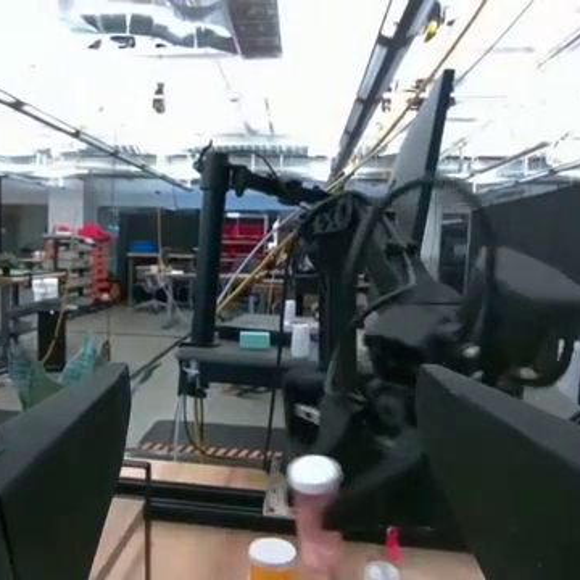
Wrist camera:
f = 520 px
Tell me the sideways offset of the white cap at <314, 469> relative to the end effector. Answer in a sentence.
The TCP must translate sideways to align with the white cap at <314, 469>, by 37 millimetres right.
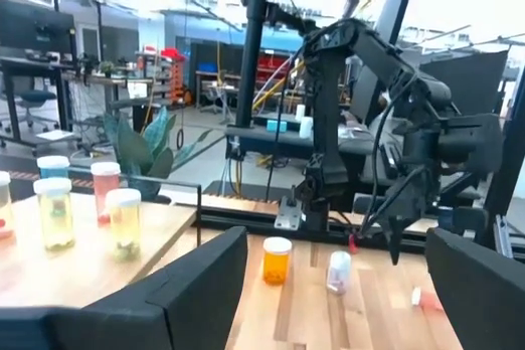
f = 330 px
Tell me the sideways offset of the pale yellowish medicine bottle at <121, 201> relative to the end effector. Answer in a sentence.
The TCP must translate sideways to align with the pale yellowish medicine bottle at <121, 201>, by 170 millimetres left.
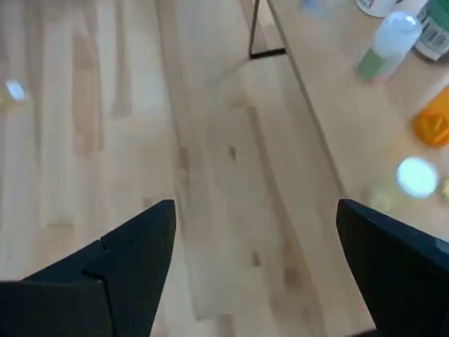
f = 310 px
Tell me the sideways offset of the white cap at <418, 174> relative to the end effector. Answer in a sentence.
The TCP must translate sideways to align with the white cap at <418, 174>, by 110 millimetres right.
